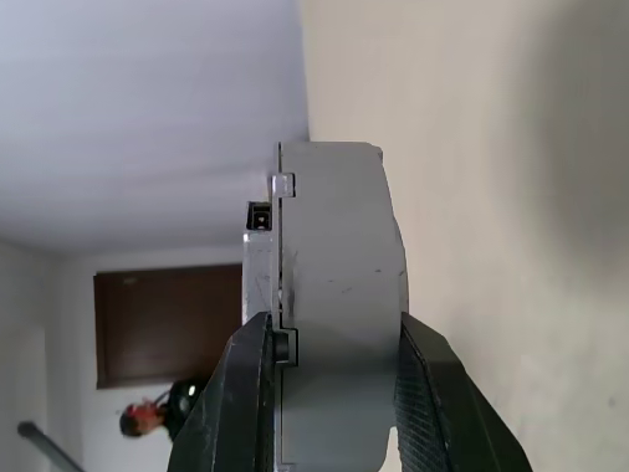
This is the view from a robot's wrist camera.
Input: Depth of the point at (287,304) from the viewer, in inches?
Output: The point at (287,304) sits about 3.5 inches away.
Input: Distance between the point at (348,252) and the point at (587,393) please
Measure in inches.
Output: ~4.8 inches
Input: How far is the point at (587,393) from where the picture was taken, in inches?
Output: Looks like 6.6 inches.
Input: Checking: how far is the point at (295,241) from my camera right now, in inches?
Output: Its depth is about 3.7 inches.
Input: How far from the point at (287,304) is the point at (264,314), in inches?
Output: Around 0.2 inches.
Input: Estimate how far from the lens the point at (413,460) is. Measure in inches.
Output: Maybe 3.1 inches.
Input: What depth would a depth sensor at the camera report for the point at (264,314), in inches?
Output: The camera is 3.5 inches from the point at (264,314).
